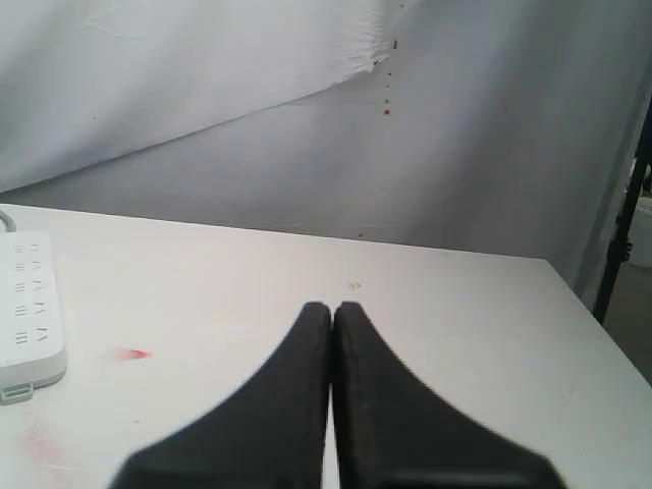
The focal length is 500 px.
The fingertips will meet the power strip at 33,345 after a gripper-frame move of 228 mm to the left, 155 mm down and 241 mm forward.
